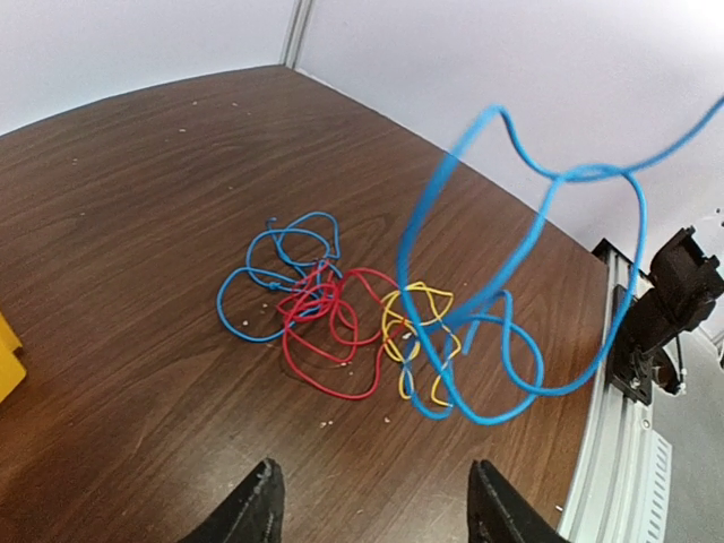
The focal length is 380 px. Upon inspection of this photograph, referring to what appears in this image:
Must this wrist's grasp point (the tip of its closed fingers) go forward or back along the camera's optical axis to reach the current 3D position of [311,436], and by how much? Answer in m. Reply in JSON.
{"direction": "forward", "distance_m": 0.127}

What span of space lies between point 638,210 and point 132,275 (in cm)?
67.6

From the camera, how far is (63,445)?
0.157 m

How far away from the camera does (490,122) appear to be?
57.0 centimetres

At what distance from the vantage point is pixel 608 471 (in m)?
0.261

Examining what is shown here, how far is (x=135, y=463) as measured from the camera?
0.558 feet

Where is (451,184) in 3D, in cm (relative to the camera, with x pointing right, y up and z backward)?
(11.1, 13.4, -50.5)

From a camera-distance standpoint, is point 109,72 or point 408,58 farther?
point 408,58

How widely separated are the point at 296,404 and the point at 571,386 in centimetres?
24.7

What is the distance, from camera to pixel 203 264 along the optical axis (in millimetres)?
282

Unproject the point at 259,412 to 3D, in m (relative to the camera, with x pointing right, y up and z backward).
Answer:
(-0.069, -0.080, -0.220)

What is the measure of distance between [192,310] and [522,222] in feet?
1.424

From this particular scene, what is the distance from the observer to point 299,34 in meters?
0.657

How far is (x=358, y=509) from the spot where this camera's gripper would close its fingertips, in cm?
13.1

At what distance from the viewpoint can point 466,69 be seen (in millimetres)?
547

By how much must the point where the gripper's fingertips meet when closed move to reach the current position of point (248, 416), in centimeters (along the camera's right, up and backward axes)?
(-7.6, -2.9, -12.2)

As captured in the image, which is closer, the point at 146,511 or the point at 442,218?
the point at 146,511

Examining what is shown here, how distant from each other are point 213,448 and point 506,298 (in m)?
0.300

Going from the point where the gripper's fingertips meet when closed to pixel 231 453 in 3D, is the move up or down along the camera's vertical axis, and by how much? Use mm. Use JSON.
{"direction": "down", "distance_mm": 46}

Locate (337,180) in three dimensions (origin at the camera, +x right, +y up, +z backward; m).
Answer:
(-0.038, 0.116, -0.420)

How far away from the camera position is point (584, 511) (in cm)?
23.0

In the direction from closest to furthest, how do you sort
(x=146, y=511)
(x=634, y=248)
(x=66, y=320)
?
(x=146, y=511) → (x=66, y=320) → (x=634, y=248)

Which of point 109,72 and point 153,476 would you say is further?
point 109,72

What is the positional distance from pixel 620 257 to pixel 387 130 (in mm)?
447

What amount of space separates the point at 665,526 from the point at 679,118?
531mm

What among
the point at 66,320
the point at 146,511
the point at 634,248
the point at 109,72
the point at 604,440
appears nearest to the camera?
the point at 146,511

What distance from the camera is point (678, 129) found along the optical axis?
16.06 inches
